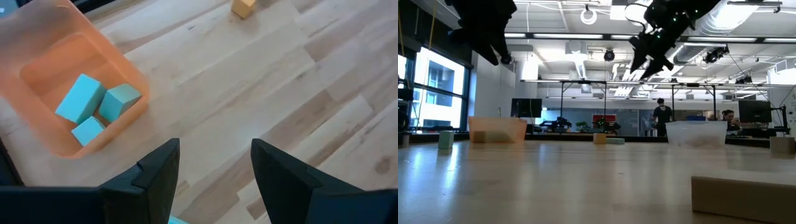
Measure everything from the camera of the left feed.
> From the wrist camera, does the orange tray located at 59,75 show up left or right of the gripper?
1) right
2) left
2) left
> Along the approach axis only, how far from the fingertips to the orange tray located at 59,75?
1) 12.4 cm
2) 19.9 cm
2) 19.9 cm
